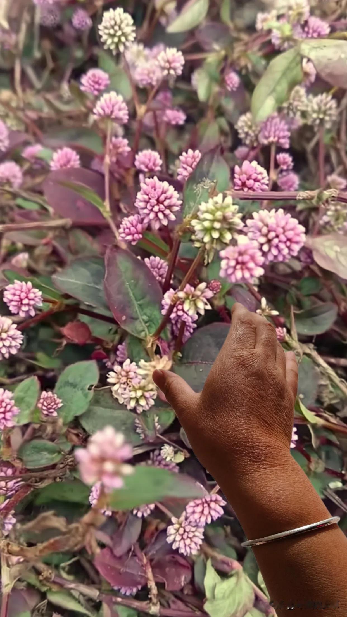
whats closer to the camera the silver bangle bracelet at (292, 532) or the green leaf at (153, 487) green leaf
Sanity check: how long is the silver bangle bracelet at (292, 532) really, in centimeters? 4.9
